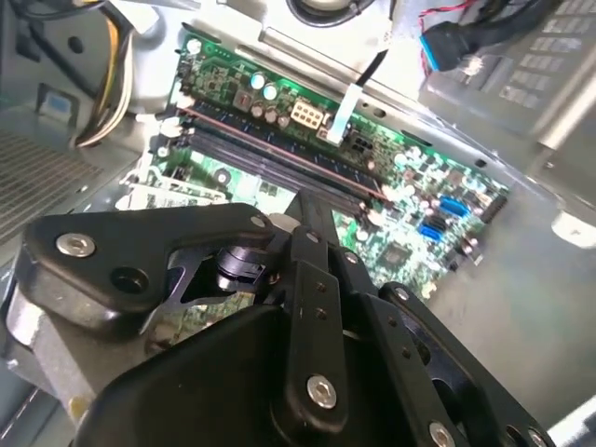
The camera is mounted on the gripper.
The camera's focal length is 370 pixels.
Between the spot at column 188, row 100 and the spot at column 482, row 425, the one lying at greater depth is the spot at column 188, row 100.
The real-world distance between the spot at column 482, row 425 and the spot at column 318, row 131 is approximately 189mm.
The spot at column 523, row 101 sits 137mm from the camera.
